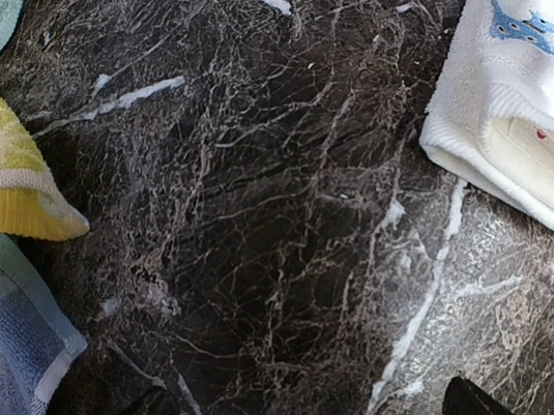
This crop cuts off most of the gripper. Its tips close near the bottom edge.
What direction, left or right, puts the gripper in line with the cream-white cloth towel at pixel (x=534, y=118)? Right.
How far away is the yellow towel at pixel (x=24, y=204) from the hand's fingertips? 13.6 centimetres.
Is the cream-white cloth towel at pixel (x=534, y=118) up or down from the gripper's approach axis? Up.
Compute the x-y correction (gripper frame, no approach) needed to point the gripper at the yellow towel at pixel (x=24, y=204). Left: 11.9 centimetres and up: 4.5 centimetres.
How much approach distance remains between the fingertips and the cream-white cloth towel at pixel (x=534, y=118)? 3.7 centimetres.
